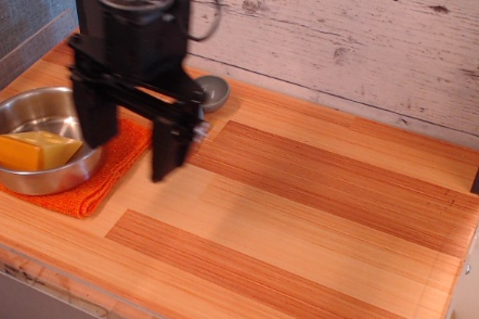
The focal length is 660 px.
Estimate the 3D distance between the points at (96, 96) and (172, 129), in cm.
6.5
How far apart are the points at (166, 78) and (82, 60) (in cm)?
6.3
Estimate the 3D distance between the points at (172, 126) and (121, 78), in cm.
4.0
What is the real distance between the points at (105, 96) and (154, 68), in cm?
4.4
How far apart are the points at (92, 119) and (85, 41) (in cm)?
4.8
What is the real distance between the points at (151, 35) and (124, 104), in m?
0.053
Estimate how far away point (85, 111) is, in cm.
40.5
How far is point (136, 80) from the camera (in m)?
0.369
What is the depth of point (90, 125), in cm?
41.2
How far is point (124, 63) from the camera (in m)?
0.368
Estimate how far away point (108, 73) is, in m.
0.406
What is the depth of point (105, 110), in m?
0.419
